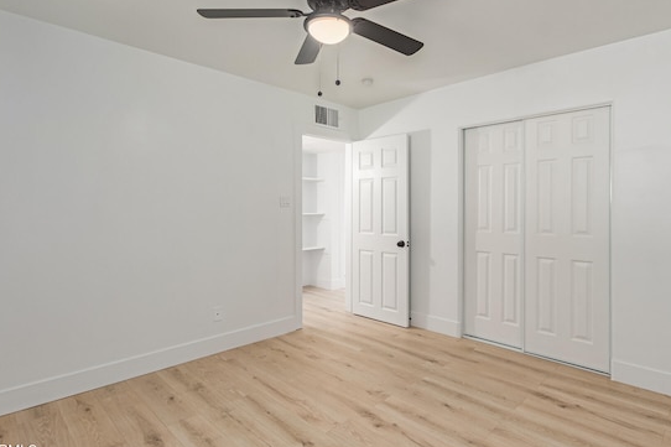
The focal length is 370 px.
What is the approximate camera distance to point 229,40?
2789mm

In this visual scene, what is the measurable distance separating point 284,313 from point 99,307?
170 centimetres

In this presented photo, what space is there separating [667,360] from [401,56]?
118 inches

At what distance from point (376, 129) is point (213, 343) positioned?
2930 mm

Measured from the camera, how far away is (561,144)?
10.3 feet

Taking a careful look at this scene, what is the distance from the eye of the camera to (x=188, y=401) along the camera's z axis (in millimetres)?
2643

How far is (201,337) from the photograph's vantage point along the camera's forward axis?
3407 mm

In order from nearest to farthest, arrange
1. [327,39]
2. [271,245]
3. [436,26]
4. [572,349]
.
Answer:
[327,39]
[436,26]
[572,349]
[271,245]

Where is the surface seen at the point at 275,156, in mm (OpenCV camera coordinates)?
(-617, -696, 3854)

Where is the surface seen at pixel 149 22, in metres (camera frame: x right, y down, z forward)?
(-1.28, -1.39, 2.56)

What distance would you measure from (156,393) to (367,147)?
3.18 meters

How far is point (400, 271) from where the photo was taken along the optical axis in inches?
164

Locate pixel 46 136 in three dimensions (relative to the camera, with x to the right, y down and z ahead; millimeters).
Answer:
(-2007, -607, 2631)

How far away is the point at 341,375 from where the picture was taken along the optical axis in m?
3.01

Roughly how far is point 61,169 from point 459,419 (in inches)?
126

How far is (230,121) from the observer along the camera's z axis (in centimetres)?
353

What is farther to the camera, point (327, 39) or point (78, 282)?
point (78, 282)

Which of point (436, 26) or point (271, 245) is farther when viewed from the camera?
point (271, 245)

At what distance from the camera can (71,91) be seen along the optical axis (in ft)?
8.89

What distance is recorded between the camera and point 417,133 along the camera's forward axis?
4074 mm

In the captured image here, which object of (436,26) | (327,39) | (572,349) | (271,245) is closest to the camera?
(327,39)

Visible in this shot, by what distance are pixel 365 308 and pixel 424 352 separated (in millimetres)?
1187

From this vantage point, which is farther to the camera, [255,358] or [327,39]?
[255,358]
